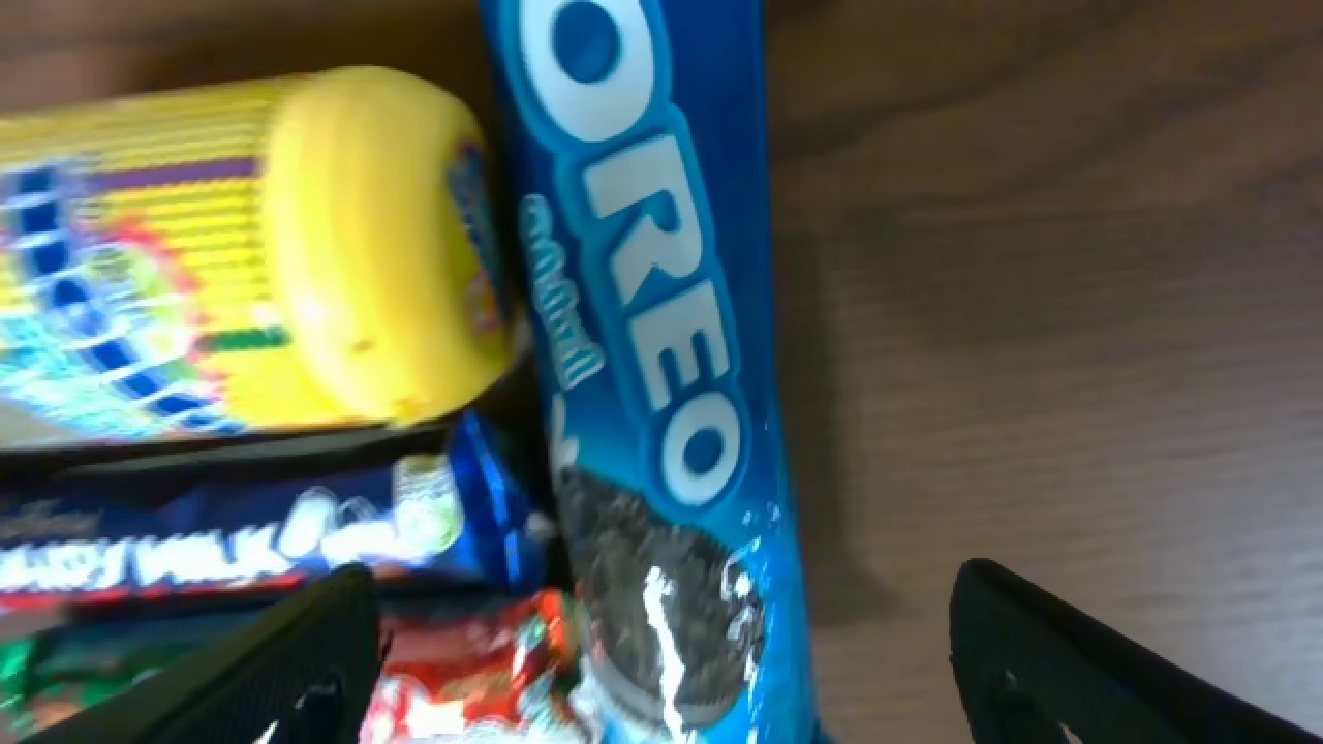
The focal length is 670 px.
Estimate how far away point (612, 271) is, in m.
0.102
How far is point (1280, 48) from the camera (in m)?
0.124
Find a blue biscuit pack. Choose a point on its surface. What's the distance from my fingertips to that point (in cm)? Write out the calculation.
Where the fingertips would meet: pixel (654, 615), depth ≈ 9.5 cm
Blue biscuit pack: pixel (652, 311), depth ≈ 10.2 cm
Forward = object depth − fingertip depth = 10.2 − 9.5 = 0.7 cm
Right of the fingertips ≈ 0.0 cm
Down from the fingertips ≈ -4.4 cm
Distance = √(forward² + right² + down²) = √(0.7² + 0.0² + (-4.4)²) = 4.5 cm
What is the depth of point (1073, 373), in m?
0.138
